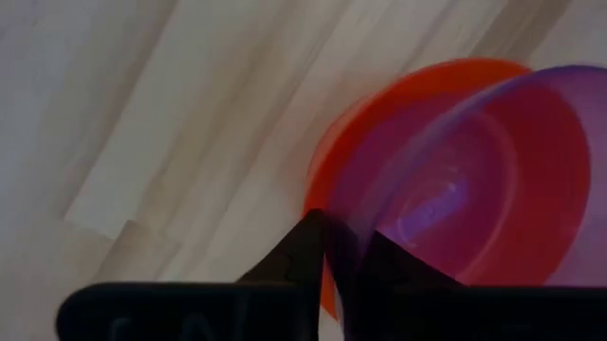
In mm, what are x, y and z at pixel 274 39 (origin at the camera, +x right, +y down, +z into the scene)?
(-13, -57, 129)

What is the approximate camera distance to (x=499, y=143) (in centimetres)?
12.5

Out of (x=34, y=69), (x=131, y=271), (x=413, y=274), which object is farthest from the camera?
(x=131, y=271)

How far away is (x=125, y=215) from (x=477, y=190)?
15.7 cm

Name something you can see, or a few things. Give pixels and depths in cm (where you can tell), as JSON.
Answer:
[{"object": "orange-red bowl", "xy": [380, 104], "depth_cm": 11.8}, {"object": "see-through purple bowl", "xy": [474, 180]}]

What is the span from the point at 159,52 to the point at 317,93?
2.64 inches

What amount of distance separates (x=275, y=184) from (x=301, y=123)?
0.103ft

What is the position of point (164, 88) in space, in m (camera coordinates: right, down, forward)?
(-0.058, -0.035, 0.127)

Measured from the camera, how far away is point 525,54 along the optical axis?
0.154m

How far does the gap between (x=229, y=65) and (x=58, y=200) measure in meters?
0.094

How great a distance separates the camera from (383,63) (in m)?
0.141

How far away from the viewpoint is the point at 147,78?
0.407ft

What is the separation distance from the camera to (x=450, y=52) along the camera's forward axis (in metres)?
0.146

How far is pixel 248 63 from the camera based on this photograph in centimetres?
13.0

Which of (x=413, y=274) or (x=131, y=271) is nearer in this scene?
(x=413, y=274)

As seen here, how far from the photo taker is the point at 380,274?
0.064 m

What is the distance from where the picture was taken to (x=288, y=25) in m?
0.129

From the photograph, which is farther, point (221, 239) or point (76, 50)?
point (221, 239)
